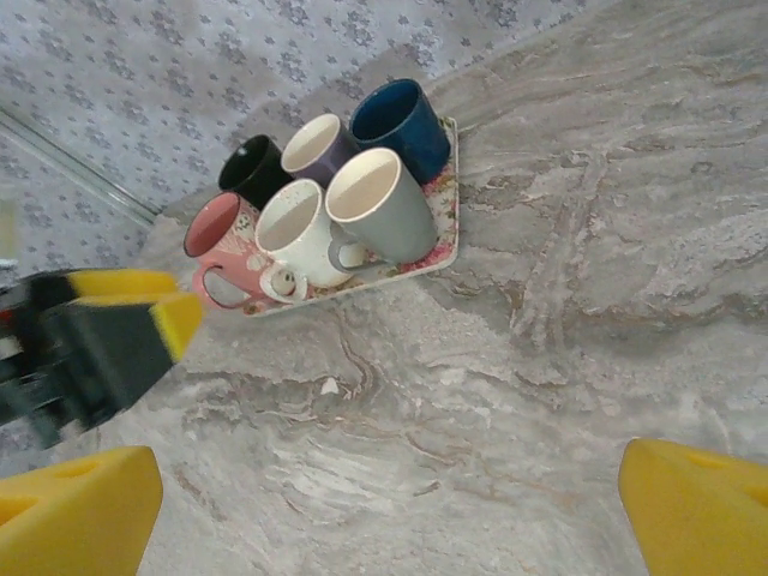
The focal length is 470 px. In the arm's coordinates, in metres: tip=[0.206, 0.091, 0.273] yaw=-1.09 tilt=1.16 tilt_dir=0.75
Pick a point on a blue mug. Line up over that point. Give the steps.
Blue mug: pixel (417, 129)
Spot straight below the gripper: (630, 572)
Error right in the image: about -0.071 m
Error up in the image: about 0.385 m
Image right, in the arm's axes = (cos(yaw), sin(yaw)) = (cos(-1.09), sin(-1.09)) = (0.462, -0.887)
Image up, in the arm's axes = (-sin(yaw), cos(yaw)) = (0.887, 0.462)
Move = error right * image right + error up * image up = -0.071 * (0.462, -0.887) + 0.385 * (0.887, 0.462) = (0.309, 0.241) m
Target = tip + move = (0.206, 0.091) + (0.309, 0.241) = (0.515, 0.332) m
Length of the move = sqrt(0.309^2 + 0.241^2) = 0.392 m
Lined up to begin with (within 0.02 m)? 0.392 >= 0.02, so no
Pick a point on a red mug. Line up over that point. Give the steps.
Red mug: pixel (225, 239)
Spot straight below the gripper: (630, 572)
Error right in the image: about -0.277 m
Error up in the image: about 0.302 m
Image right, in the arm's axes = (cos(yaw), sin(yaw)) = (cos(-1.09), sin(-1.09)) = (0.462, -0.887)
Image up, in the arm's axes = (-sin(yaw), cos(yaw)) = (0.887, 0.462)
Move = error right * image right + error up * image up = -0.277 * (0.462, -0.887) + 0.302 * (0.887, 0.462) = (0.140, 0.385) m
Target = tip + move = (0.206, 0.091) + (0.140, 0.385) = (0.346, 0.476) m
Length of the move = sqrt(0.140^2 + 0.385^2) = 0.410 m
Lined up to begin with (within 0.02 m)? 0.410 >= 0.02, so no
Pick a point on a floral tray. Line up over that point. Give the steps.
Floral tray: pixel (441, 191)
Spot straight below the gripper: (630, 572)
Error right in the image: about -0.082 m
Error up in the image: about 0.363 m
Image right, in the arm's axes = (cos(yaw), sin(yaw)) = (cos(-1.09), sin(-1.09)) = (0.462, -0.887)
Image up, in the arm's axes = (-sin(yaw), cos(yaw)) = (0.887, 0.462)
Move = error right * image right + error up * image up = -0.082 * (0.462, -0.887) + 0.363 * (0.887, 0.462) = (0.284, 0.240) m
Target = tip + move = (0.206, 0.091) + (0.284, 0.240) = (0.490, 0.331) m
Length of the move = sqrt(0.284^2 + 0.240^2) = 0.372 m
Lined up to begin with (within 0.02 m)? 0.372 >= 0.02, so no
